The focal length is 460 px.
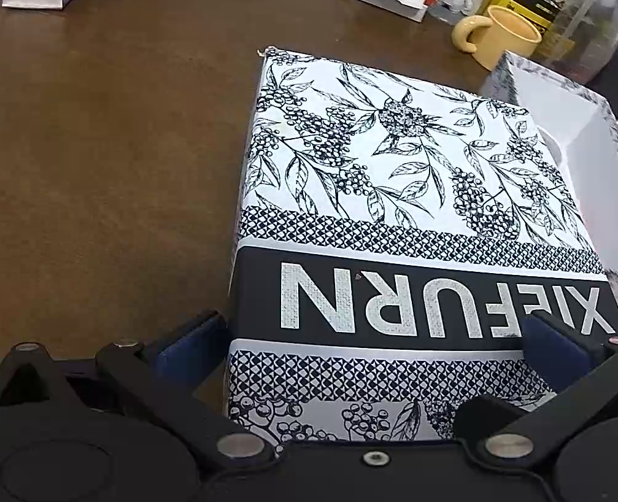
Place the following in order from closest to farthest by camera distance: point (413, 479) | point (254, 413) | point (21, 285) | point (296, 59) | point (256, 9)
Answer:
1. point (413, 479)
2. point (254, 413)
3. point (296, 59)
4. point (21, 285)
5. point (256, 9)

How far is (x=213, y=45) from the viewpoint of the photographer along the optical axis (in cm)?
47.5

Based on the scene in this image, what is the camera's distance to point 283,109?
0.178 m

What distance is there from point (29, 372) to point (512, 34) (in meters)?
0.655

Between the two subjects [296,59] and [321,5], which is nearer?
[296,59]

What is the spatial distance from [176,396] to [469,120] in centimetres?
18.5

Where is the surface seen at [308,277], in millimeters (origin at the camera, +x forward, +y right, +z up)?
(138, 0, -8)

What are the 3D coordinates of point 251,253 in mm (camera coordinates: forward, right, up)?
(138, -17, -1)

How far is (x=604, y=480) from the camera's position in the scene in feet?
0.151

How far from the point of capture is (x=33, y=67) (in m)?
0.395

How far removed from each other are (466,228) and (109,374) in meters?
0.131

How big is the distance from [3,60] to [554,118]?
0.653m

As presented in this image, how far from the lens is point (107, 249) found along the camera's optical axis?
1.059 ft

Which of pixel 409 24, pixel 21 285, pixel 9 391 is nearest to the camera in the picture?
pixel 9 391

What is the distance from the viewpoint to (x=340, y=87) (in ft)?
0.638

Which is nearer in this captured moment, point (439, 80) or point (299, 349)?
point (299, 349)

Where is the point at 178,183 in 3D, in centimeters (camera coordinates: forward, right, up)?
(37.0, -10.9, 5.4)

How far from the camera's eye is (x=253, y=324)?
12.6cm

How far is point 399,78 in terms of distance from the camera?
21.1cm

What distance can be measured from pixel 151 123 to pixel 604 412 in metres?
0.411

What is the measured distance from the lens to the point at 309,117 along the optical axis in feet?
0.585

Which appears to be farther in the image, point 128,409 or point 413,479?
point 128,409

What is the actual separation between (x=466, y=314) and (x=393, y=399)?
39 mm
